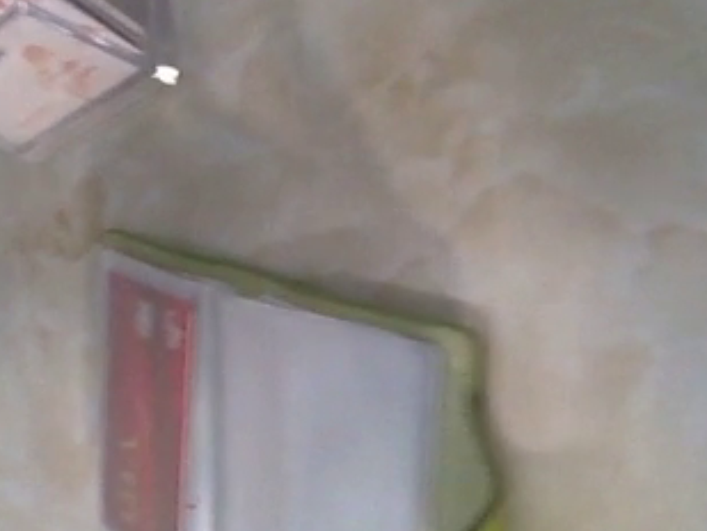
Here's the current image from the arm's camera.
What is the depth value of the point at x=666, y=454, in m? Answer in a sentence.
The point at x=666, y=454 appears at a camera distance of 0.160 m.

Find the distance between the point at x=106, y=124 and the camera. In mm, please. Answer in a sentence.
The point at x=106, y=124 sits 294 mm from the camera.

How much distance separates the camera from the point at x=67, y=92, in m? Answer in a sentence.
Relative to the camera, the point at x=67, y=92 sits at a depth of 0.282 m.

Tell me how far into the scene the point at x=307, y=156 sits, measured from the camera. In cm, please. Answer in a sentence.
The point at x=307, y=156 lies at roughly 22.4 cm from the camera.

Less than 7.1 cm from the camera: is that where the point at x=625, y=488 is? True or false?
false

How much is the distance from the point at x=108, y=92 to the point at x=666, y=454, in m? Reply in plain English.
Straight-line distance, the point at x=108, y=92 to the point at x=666, y=454: 0.202 m.

